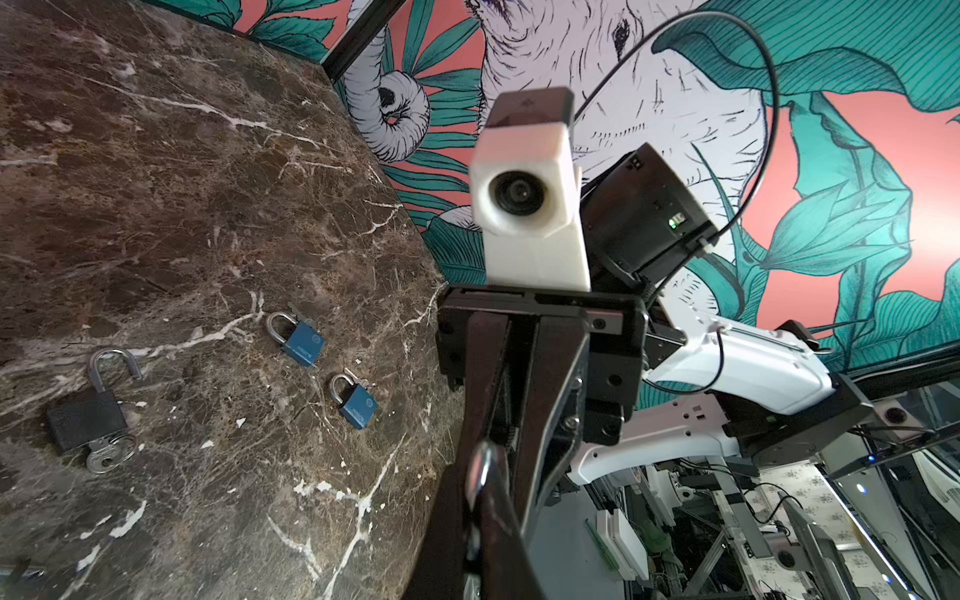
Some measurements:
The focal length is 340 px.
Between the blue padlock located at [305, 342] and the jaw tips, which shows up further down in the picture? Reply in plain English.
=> The jaw tips are further down in the picture.
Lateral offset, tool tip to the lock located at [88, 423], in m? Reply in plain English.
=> The arm's lateral step to align the jaws with the lock located at [88, 423] is 0.248 metres to the left.
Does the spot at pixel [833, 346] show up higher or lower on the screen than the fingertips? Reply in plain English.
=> In the photo, the spot at pixel [833, 346] appears higher than the fingertips.
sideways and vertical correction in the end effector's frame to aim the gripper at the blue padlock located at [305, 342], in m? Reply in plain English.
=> Aligning the claw with the blue padlock located at [305, 342] in the gripper frame takes 0.176 metres to the left and 0.127 metres down.
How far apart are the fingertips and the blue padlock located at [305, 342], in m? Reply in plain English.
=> The Euclidean distance from the gripper fingertips to the blue padlock located at [305, 342] is 0.328 metres.
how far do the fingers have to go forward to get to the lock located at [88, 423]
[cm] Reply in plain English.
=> Along where the gripper points, the separation between its tips and the lock located at [88, 423] is 10.2 centimetres.
